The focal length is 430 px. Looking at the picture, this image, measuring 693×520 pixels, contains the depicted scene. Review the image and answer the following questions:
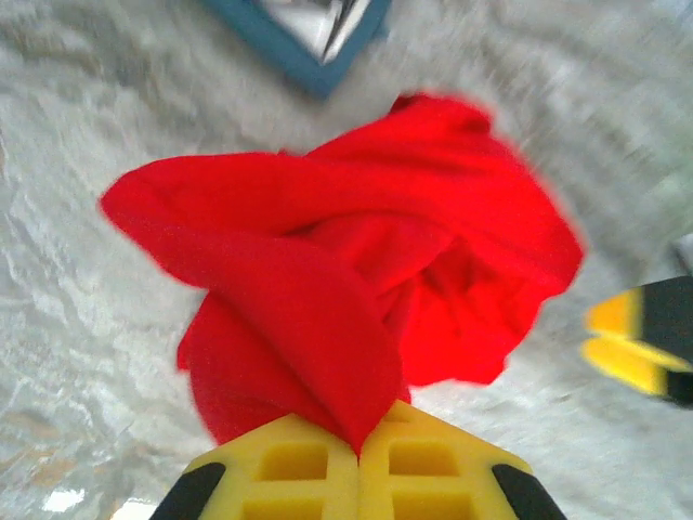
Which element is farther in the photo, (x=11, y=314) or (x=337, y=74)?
(x=337, y=74)

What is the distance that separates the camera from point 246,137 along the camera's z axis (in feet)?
1.176

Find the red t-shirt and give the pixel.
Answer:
(357, 249)

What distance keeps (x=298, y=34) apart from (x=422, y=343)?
26.2 cm

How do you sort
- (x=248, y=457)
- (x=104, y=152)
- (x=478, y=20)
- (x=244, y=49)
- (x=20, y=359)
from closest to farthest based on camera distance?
(x=248, y=457) < (x=20, y=359) < (x=104, y=152) < (x=244, y=49) < (x=478, y=20)

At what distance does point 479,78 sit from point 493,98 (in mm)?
25

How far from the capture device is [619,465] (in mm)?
414

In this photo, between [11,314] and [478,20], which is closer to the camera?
[11,314]

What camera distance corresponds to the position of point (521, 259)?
1.025 feet

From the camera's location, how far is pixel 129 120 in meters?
0.333

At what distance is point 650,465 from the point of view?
1.393 feet

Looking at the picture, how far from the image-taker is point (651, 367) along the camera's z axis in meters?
0.345

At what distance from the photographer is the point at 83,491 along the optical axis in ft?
0.945

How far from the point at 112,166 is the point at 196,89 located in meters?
0.093

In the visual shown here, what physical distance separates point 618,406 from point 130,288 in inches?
18.36

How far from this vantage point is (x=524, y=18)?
1.539 feet

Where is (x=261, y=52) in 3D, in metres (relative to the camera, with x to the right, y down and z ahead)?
(-0.073, -0.167, 0.339)

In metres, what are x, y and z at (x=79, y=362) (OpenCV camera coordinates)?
(-0.194, 0.072, 0.299)
